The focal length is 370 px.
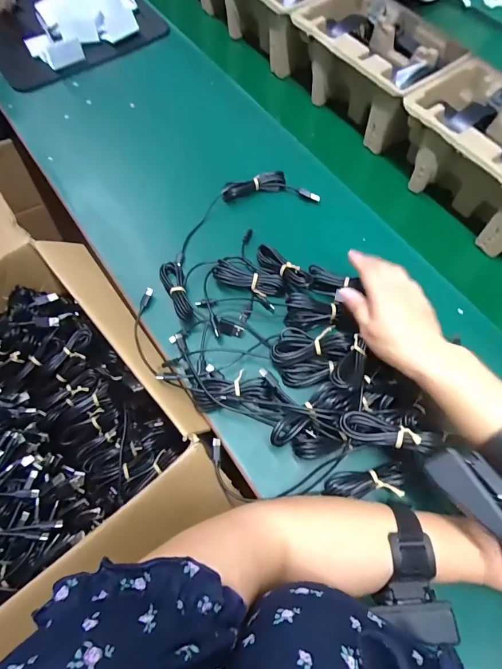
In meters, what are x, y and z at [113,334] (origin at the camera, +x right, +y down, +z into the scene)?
(-0.167, 0.000, 0.445)

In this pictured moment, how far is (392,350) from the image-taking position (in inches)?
13.17

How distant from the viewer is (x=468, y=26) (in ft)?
2.319

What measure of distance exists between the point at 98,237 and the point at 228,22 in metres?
0.494

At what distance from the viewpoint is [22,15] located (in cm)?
67.8

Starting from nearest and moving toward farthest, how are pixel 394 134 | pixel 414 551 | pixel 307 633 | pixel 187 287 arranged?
pixel 307 633 < pixel 414 551 < pixel 187 287 < pixel 394 134

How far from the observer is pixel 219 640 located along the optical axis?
195mm

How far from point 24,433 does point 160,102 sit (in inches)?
21.57

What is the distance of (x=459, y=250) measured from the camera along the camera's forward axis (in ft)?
1.705

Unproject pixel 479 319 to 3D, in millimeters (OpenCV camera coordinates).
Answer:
(285, -19, 457)

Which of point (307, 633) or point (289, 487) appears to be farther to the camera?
point (289, 487)

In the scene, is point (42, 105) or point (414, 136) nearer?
point (414, 136)

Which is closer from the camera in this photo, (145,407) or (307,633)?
(307,633)

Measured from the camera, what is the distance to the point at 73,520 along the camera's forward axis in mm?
435

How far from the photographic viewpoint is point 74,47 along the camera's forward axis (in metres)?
0.612

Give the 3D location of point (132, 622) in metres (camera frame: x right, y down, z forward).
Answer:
(-0.059, 0.144, 0.183)

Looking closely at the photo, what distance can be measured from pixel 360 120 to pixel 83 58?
0.481 meters

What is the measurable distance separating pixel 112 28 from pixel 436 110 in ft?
1.829

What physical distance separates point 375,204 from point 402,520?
447 mm

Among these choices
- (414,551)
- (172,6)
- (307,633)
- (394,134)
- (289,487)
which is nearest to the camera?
(307,633)

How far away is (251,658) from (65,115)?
703 mm

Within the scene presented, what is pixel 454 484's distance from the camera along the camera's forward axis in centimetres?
29.2

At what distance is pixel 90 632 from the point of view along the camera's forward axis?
0.172 meters
